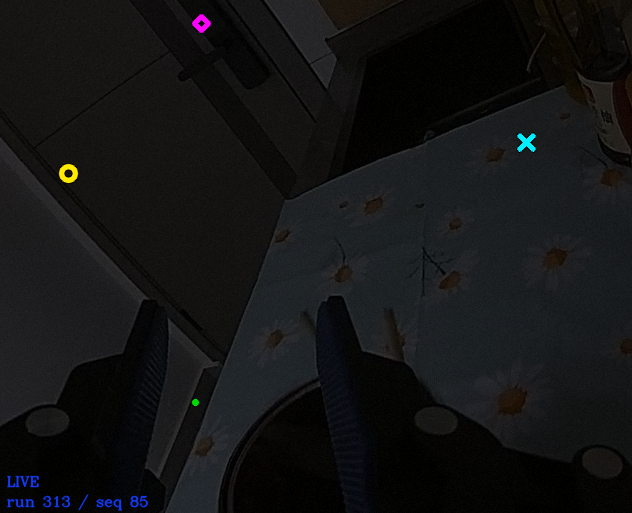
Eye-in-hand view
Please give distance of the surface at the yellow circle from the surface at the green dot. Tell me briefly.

Best guess: 943 millimetres.

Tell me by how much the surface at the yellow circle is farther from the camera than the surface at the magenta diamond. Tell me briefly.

Around 402 millimetres, I think.

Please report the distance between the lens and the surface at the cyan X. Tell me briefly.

Close to 579 millimetres.

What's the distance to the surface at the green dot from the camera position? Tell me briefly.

About 1994 millimetres from the camera.

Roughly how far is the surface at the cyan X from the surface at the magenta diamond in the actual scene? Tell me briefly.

842 millimetres

